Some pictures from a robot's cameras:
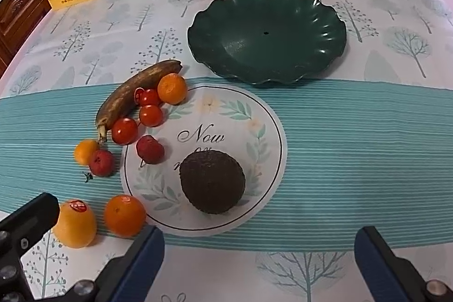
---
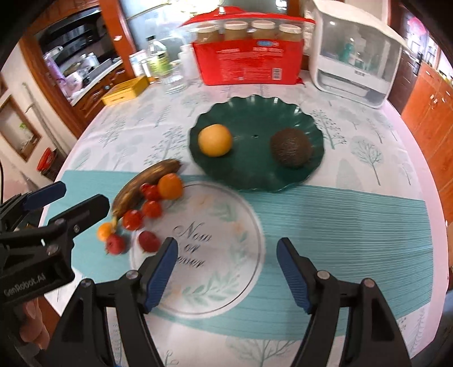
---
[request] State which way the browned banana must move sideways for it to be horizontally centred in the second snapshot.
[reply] right
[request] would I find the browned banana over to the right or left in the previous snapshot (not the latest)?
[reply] left
